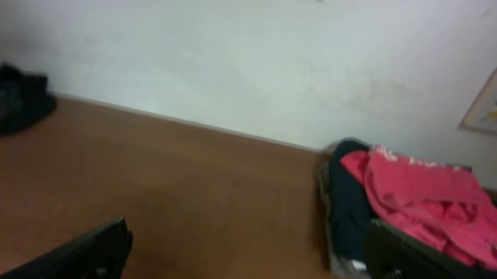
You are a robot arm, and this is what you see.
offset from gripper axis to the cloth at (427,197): Right: 27.3cm; down: 16.7cm.
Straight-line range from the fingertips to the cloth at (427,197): 39.9cm.
